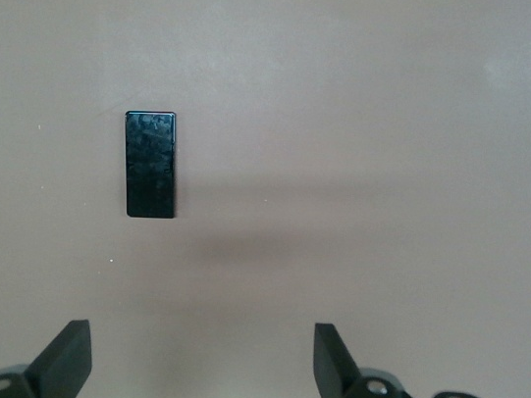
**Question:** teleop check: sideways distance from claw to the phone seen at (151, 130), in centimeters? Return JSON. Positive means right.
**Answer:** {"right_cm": -10.1}

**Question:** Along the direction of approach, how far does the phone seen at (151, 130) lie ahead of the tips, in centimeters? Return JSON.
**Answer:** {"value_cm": 40.3}

